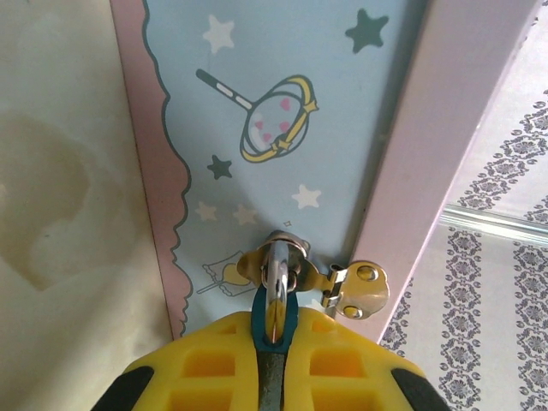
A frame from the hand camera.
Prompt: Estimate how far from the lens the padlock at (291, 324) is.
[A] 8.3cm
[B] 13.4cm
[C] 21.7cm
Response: A

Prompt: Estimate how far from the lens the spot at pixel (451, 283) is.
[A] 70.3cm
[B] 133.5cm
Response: A

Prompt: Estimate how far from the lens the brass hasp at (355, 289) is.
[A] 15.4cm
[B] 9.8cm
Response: B

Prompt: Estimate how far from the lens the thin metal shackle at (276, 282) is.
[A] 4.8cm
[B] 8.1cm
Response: B

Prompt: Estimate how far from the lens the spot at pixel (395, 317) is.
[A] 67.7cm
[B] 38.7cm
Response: A

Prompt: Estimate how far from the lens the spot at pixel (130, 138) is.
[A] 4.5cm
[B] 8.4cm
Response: B

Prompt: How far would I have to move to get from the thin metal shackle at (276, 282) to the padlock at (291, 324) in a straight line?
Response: 1.1cm

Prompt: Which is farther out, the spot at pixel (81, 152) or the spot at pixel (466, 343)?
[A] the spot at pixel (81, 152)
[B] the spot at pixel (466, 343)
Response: B

